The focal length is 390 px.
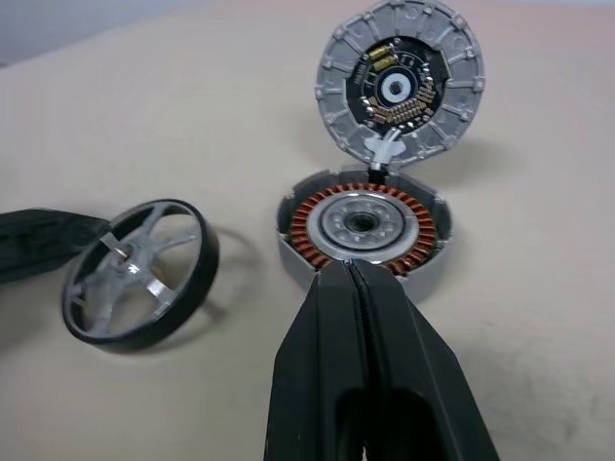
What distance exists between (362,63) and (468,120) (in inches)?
2.66

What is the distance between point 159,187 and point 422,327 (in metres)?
0.258

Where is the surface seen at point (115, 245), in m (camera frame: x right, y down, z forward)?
(-0.103, 0.008, 0.205)

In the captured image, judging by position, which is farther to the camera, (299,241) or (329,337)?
(299,241)

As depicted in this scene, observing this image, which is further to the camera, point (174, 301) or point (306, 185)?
point (306, 185)

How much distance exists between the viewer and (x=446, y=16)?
198 mm

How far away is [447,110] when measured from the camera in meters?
0.215

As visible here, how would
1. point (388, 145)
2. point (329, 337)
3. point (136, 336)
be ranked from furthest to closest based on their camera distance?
point (388, 145) → point (136, 336) → point (329, 337)

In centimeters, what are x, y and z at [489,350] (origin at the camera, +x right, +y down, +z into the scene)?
(8.2, 5.4, 17.5)

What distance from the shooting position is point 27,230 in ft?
0.665

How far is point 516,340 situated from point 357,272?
130 mm

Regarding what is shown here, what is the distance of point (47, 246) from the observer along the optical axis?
208 millimetres

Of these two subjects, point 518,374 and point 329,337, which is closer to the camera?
point 329,337

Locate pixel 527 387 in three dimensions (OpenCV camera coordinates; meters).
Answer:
(0.092, 0.066, 0.162)

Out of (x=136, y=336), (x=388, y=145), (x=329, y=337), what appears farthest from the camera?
(x=388, y=145)

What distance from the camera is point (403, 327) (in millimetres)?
68

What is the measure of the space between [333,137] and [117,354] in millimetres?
167

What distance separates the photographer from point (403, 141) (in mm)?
227

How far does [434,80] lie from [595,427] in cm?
17.7

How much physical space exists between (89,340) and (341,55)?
195 millimetres

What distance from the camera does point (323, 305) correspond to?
0.241 feet

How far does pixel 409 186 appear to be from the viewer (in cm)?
22.9

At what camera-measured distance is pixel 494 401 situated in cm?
15.9
